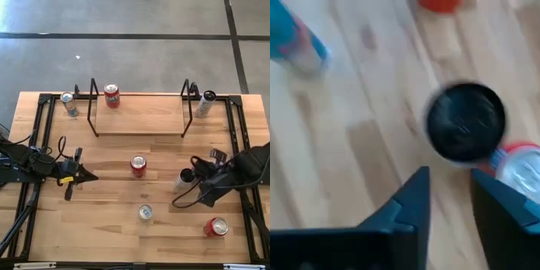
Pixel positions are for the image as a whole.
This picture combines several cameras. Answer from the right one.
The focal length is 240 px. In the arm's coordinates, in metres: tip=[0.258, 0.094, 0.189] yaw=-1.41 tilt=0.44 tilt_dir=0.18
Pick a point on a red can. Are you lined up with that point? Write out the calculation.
Red can: pixel (529, 174)
Where the gripper would land: (442, 164)
Error right in the picture ≈ 0.066 m
Error up in the picture ≈ -0.005 m
Picture right, in the arm's axes = (cos(yaw), sin(yaw)) = (cos(-1.41), sin(-1.41)) = (0.160, -0.987)
Picture up, in the arm's axes = (-sin(yaw), cos(yaw)) = (0.987, 0.160)
Move = error right × picture right + error up × picture up = 0.066 × (0.160, -0.987) + (-0.005) × (0.987, 0.160) = (0.006, -0.066) m
Goal = tip + move = (0.258, 0.094) + (0.006, -0.066) = (0.264, 0.028) m
Length of the move = √(0.006² + (-0.066)²) = 0.066 m
Lined up (within 0.02 m)? 0.066 ≥ 0.02, so no
